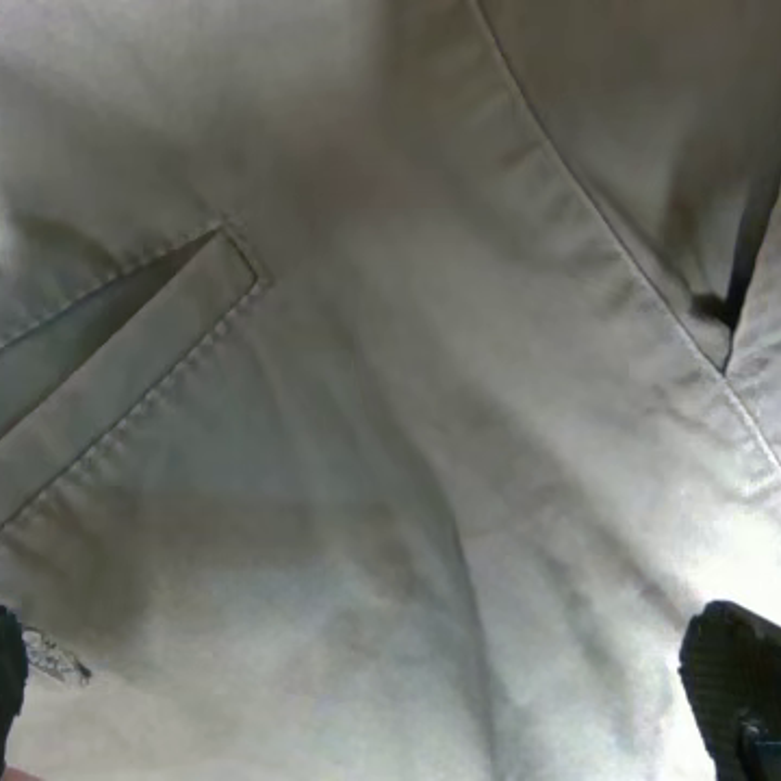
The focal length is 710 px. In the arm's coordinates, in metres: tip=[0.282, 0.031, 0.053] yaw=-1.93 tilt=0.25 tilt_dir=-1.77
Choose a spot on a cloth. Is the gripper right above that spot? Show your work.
Cloth: pixel (348, 343)
Going straight down, the gripper lands at: (278, 422)
Gap right in the image ~ 0.016 m
Gap up in the image ~ 0.018 m
Image right, in the arm's axes = (cos(yaw), sin(yaw)) = (cos(-1.93), sin(-1.93)) = (-0.352, -0.936)
Image up, in the arm's axes = (-sin(yaw), cos(yaw)) = (0.936, -0.352)
Move = gap right * image right + gap up * image up = 0.016 * (-0.352, -0.936) + 0.018 * (0.936, -0.352) = (0.011, -0.021) m
New position = tip + move = (0.282, 0.031) + (0.011, -0.021) = (0.293, 0.010) m
Length of the move = sqrt(0.011**2 + (-0.021)**2) = 0.024 m
Lined up (within 0.02 m)? 0.024 >= 0.02, so no
